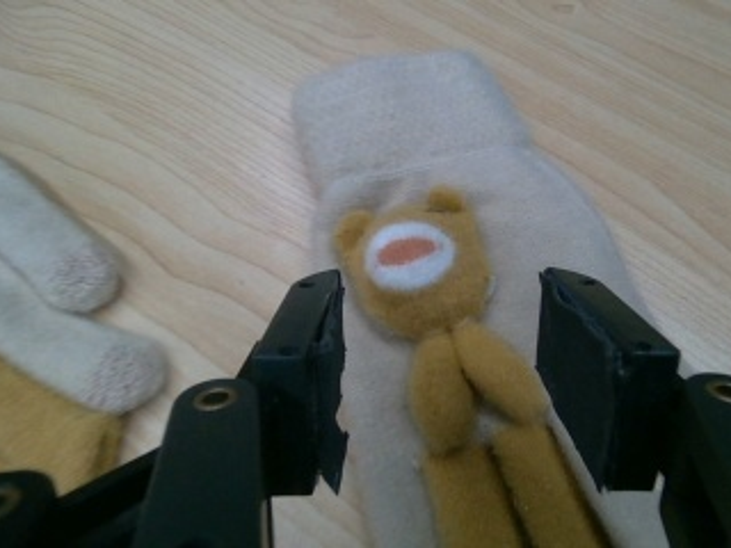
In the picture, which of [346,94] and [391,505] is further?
[346,94]

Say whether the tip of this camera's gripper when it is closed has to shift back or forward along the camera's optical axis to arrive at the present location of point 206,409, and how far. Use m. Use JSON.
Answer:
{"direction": "back", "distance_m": 0.046}

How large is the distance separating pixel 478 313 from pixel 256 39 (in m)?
0.156

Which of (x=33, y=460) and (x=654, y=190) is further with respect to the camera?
(x=654, y=190)

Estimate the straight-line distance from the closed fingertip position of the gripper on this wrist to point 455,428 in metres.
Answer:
0.038

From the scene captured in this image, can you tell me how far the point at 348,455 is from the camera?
0.455 ft

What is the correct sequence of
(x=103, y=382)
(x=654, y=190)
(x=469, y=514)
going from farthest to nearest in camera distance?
(x=654, y=190) > (x=103, y=382) > (x=469, y=514)

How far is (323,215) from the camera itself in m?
0.157

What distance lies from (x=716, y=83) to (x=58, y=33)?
0.915 ft

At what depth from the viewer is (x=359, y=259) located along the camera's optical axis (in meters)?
0.141

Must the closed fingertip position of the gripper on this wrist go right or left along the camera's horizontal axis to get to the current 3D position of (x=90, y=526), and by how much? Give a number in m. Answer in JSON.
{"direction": "left", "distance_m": 0.050}

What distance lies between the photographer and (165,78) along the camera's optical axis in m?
0.210

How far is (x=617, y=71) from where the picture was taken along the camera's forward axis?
0.194m

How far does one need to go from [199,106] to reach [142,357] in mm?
104

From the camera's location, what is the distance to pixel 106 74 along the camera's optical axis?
8.39 inches

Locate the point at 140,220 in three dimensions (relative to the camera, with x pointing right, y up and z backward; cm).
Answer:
(-7.9, 1.9, -18.0)

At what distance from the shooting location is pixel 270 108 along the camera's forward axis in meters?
0.199

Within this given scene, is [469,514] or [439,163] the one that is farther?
[439,163]

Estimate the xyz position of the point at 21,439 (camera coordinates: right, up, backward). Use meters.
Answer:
(-0.093, -0.045, -0.142)

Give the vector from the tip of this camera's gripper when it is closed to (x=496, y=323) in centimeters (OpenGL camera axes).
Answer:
(2.1, -0.8, -3.1)

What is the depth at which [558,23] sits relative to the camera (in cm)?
20.7

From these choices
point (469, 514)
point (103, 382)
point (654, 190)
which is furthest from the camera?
point (654, 190)

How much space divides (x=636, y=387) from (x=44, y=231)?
175 millimetres

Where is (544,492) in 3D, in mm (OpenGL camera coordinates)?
(45, -55, -121)

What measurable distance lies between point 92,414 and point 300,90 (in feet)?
0.401

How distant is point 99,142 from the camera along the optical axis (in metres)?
0.197

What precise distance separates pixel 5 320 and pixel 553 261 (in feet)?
0.545
